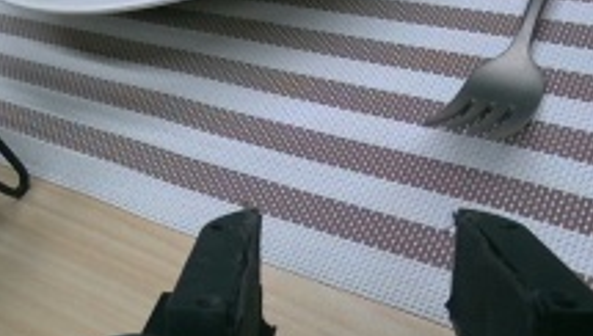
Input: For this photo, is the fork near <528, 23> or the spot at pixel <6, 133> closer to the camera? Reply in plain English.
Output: The fork near <528, 23> is closest.
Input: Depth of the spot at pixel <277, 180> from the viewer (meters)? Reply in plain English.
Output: That's 0.184 m.
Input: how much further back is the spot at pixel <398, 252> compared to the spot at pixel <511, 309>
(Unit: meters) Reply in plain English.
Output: The spot at pixel <398, 252> is farther by 0.085 m.
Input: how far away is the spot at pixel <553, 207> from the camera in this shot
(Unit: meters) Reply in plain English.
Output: 0.156 m.
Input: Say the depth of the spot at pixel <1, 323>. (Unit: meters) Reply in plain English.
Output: It's 0.174 m away.
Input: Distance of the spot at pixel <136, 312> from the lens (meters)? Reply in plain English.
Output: Roughly 0.165 m.
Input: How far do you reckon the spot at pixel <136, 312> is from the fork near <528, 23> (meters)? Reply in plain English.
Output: 0.152 m or so.
